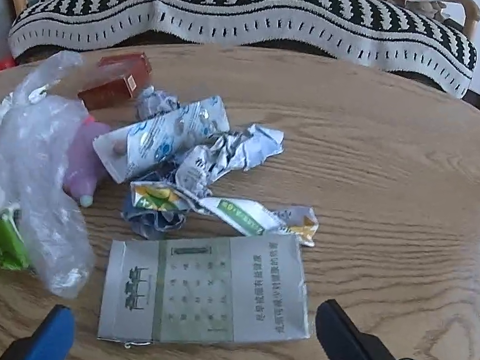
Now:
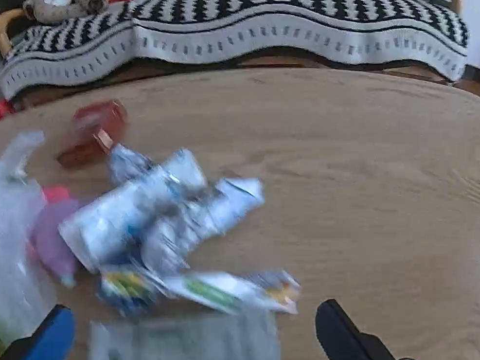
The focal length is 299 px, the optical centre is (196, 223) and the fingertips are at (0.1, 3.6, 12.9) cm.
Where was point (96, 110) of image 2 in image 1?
[121, 59]
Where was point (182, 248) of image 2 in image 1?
[212, 175]
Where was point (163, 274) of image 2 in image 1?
[195, 194]
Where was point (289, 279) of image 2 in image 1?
[312, 216]
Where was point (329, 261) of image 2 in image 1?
[344, 211]
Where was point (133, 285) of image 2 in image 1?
[162, 200]
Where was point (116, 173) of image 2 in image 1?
[149, 106]
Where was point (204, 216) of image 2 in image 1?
[238, 148]
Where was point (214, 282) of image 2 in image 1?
[244, 208]
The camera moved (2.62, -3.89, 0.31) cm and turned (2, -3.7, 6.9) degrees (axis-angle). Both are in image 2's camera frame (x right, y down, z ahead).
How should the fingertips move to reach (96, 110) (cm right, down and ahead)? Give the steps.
Same point in image 1: (121, 59)
Lens distortion: too large to triangulate
Depth ≈ 30.4 cm
Right of the camera ≈ -11.2 cm
Down from the camera ≈ -12.6 cm
From the fingertips = (right, down, depth) - fingertips = (-11.2, -12.6, 30.4) - (0.1, 3.6, 12.9) = (-11.3, -16.2, 17.5) cm
Would the fingertips close on that exact spot? no
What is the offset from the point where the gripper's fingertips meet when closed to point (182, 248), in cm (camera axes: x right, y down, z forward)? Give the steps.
Same point in image 1: (212, 175)
Lens distortion: small
Without the rotation = (212, 175) rotated by (-2, 3.7, -6.9) degrees = (226, 183)
Parallax in y = 183 - 248 = -65 px
Pixels from centre = 183 - 223 = -40 px
Depth = (focal length * move down - pixels from centre * move ahead) / parallax = (299 * (-3.89) - (-40) * 0.31) / (-65) = (-1163.11 - (-12.4)) / (-65) = -1150.71 / (-65) = 17.7 cm
Right of the camera = (x - centre x) * depth / focal length = (182 - 196) * 17.7 / 299 = -0.8 cm
Down from the camera = (y - centre y) * depth / focal length = (248 - 223) * 17.7 / 299 = 1.5 cm
From the fingertips = (right, down, depth) - fingertips = (-0.8, 1.5, 17.7) - (0.1, 3.6, 12.9) = (-0.9, -2.1, 4.8) cm
Would the fingertips close on that exact spot? no
